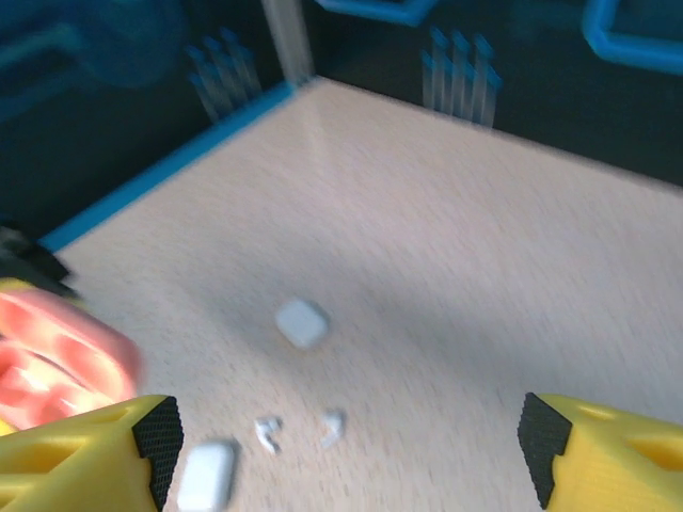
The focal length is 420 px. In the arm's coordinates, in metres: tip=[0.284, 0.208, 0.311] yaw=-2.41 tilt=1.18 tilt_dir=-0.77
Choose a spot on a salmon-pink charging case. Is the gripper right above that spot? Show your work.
Salmon-pink charging case: at (67, 365)
Going straight down, the gripper lands: below the image
Error right in the image: about -0.096 m
Error up in the image: about 0.028 m
Image right, in the arm's axes = (cos(yaw), sin(yaw)) = (cos(-2.41), sin(-2.41)) = (-0.744, -0.668)
Image up, in the arm's axes = (-sin(yaw), cos(yaw)) = (0.668, -0.744)
Move = error right * image right + error up * image up = -0.096 * (-0.744, -0.668) + 0.028 * (0.668, -0.744) = (0.090, 0.043) m
New position = tip + move = (0.284, 0.208) + (0.090, 0.043) = (0.374, 0.251) m
Distance to move = sqrt(0.090^2 + 0.043^2) = 0.100 m
Lined up (within 0.02 m)? 0.100 >= 0.02, so no
